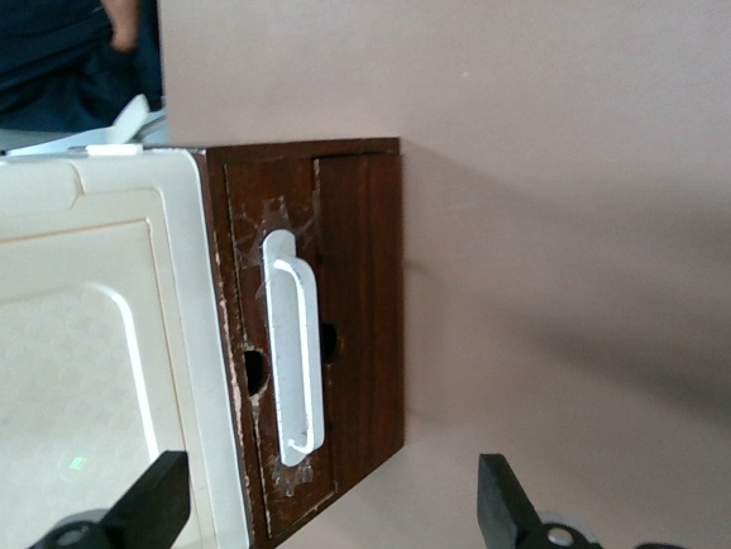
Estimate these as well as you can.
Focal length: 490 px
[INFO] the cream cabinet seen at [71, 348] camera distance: 29.4 cm.
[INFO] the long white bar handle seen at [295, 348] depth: 39.8 cm.
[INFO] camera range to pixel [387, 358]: 51.6 cm.
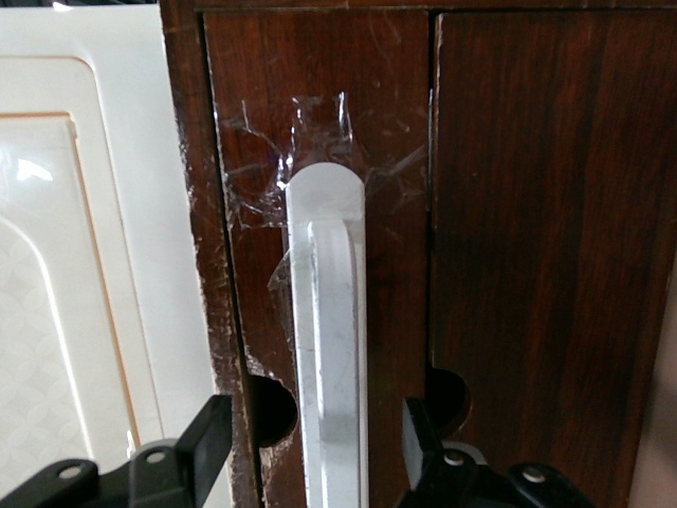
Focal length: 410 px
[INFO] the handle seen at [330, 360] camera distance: 14.2 cm.
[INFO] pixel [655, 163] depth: 16.7 cm.
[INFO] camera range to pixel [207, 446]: 12.6 cm.
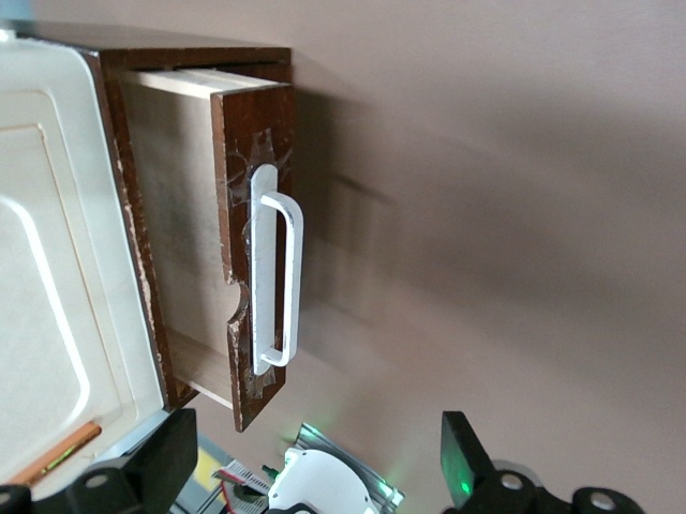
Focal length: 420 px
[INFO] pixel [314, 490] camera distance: 62.9 cm.
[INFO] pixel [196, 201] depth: 36.7 cm.
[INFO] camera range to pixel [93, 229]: 30.8 cm.
